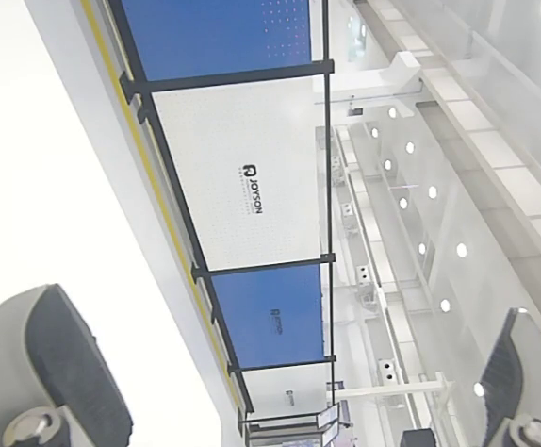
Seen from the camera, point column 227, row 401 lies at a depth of 129 in.
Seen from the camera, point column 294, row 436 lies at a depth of 150 in.
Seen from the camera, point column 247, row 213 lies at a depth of 98 in.
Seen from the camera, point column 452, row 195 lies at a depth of 219 in.
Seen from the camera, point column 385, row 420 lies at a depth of 204 in.
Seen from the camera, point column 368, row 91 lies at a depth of 243 in.
